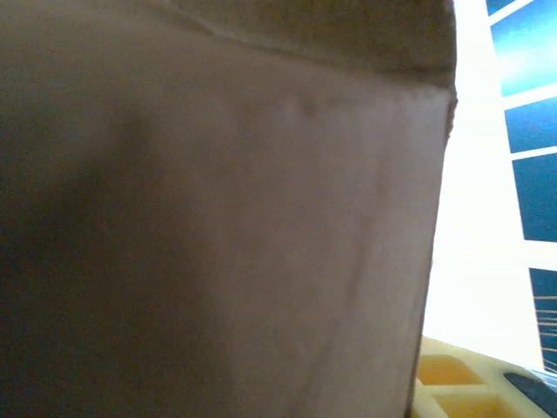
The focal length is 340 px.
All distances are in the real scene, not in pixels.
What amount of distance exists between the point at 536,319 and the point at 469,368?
1.607ft

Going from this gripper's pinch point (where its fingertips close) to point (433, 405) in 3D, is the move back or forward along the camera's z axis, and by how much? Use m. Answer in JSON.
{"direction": "back", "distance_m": 0.040}

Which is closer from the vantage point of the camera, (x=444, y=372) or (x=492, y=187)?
(x=444, y=372)

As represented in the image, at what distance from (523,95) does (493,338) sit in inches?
15.06

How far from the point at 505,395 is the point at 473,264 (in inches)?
17.47

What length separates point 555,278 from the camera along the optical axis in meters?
0.38

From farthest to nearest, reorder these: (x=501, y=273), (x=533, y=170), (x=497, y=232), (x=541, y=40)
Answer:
(x=501, y=273) → (x=497, y=232) → (x=533, y=170) → (x=541, y=40)

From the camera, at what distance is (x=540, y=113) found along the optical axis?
29.0 cm

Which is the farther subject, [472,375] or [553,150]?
[553,150]

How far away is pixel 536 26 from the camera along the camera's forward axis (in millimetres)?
256

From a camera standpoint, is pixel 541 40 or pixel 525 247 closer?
pixel 541 40

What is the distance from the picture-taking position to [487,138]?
329 millimetres

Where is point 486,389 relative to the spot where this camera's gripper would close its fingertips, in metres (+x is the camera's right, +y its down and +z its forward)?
(0.033, -0.005, -0.036)

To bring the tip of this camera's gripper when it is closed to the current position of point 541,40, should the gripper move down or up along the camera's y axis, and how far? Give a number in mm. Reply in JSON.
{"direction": "up", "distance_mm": 165}

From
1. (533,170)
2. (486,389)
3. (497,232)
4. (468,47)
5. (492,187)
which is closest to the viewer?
(486,389)

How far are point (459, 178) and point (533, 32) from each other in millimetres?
153

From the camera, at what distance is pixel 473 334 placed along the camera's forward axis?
0.54 meters

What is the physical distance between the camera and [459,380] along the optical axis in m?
0.07

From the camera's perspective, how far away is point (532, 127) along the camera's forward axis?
0.985ft

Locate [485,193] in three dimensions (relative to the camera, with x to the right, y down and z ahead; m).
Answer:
(0.224, -0.020, 0.369)

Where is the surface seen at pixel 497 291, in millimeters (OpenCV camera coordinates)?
(287, 103, 446)

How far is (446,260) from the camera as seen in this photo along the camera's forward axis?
0.47 m

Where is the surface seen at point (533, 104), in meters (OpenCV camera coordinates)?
(0.217, -0.091, 0.288)

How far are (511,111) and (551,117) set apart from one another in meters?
0.03

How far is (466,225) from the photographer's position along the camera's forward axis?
40.9cm

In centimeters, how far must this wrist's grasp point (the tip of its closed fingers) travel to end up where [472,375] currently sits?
4.6

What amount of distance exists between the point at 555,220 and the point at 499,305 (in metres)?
0.17
